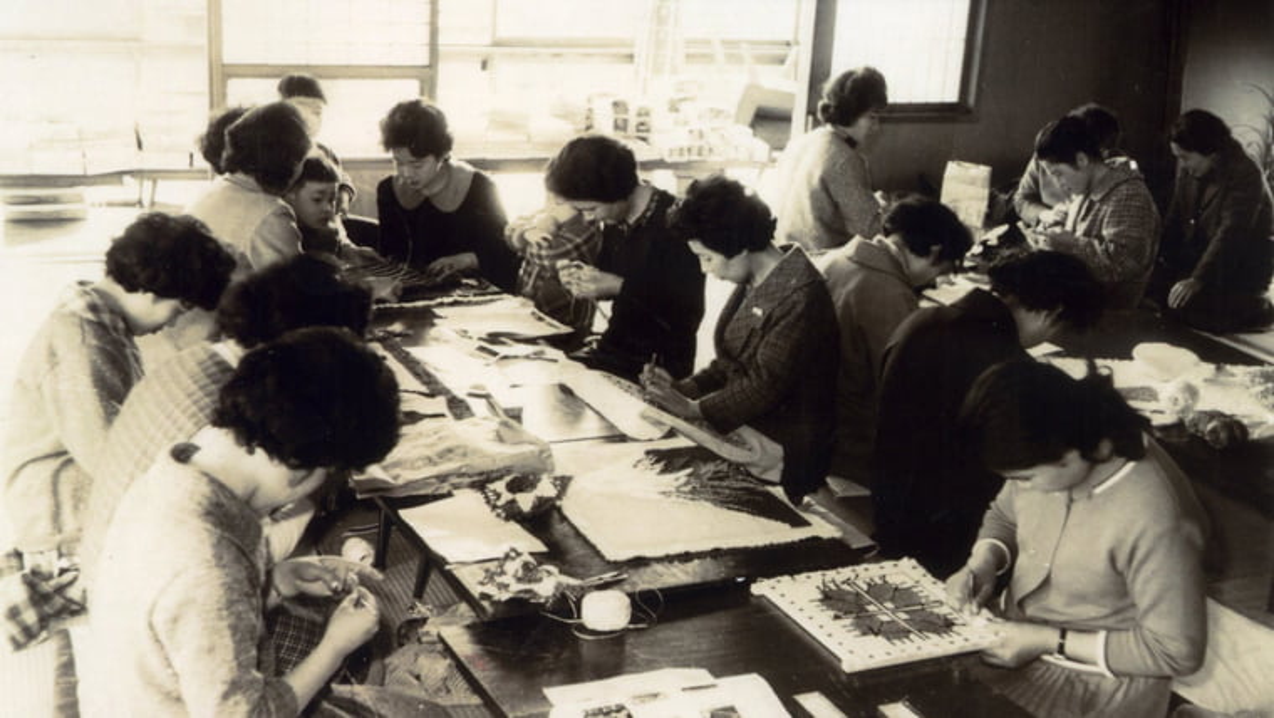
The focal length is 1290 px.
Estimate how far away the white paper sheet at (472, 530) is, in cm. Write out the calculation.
Edge pixels: (398, 510), (546, 551)
Actual size ~ 35.5 cm
Size in pixels = sqrt((546 - 398)**2 + (551 - 510)**2) = 154 px
Depth = focal length * actual size / size in pixels = 1290 * 35.5 / 154 = 297.4 cm
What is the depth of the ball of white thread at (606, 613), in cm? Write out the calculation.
Edge pixels: (579, 610), (632, 610)
Actual size ~ 10.4 cm
Size in pixels = 632 - 579 = 53 px
Depth = focal length * actual size / size in pixels = 1290 * 10.4 / 53 = 253.1 cm
